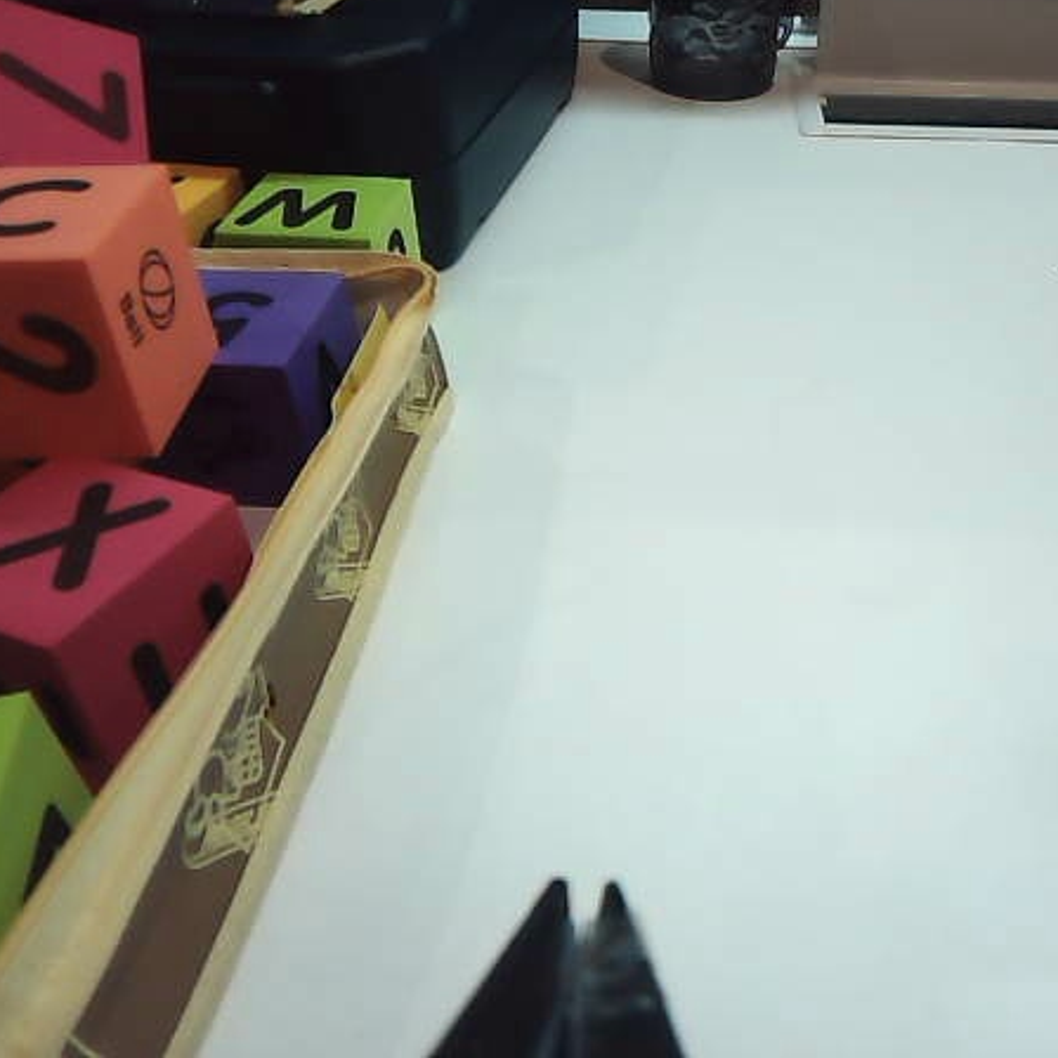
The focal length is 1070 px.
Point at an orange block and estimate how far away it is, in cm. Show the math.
Position in the image: (60, 315)
Edges: (63, 168), (63, 454)
Size in pixels = 454 - 168 = 286 px
Real size: about 6.6 cm
Distance from the camera = focal length * real size / size in pixels = 1070 * 6.6 / 286 = 24.7 cm
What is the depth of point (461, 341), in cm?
40.2
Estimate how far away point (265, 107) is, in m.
0.38
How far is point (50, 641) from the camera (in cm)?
19.6
